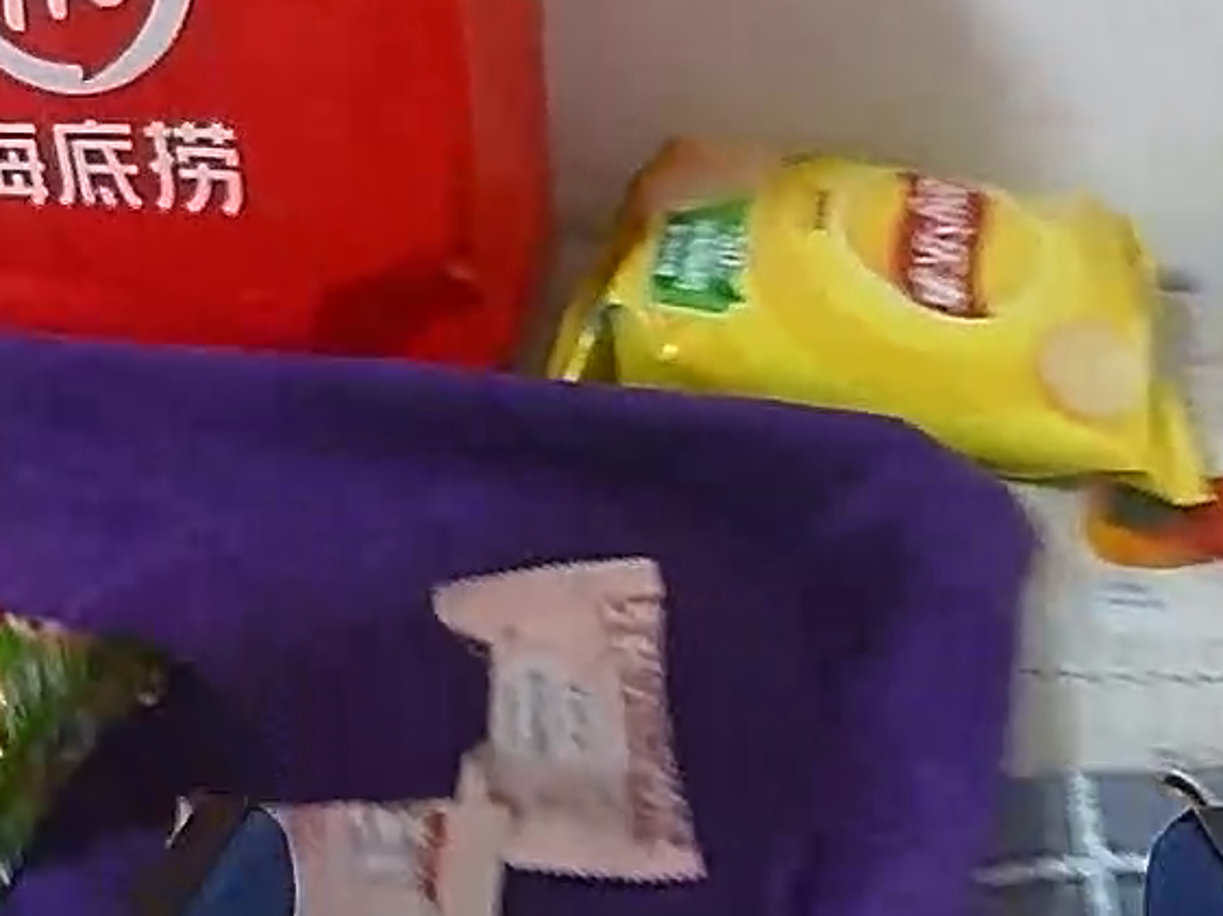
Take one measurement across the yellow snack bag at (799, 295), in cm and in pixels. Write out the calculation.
True size ≈ 16.8 cm
Edges: (604, 263), (1162, 356)
Apparent size = √((1162 - 604)² + (356 - 263)²) = 566 px
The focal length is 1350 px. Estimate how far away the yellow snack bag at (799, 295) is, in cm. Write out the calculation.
Depth = focal length · true size / apparent size = 1350 · 16.8 / 566 = 40.1 cm
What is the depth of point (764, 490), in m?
0.353
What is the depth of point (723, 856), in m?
0.286
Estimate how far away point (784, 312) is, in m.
0.376
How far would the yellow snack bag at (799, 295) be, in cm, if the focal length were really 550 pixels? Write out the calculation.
Depth = focal length · true size / apparent size = 550 · 16.8 / 566 = 16.3 cm
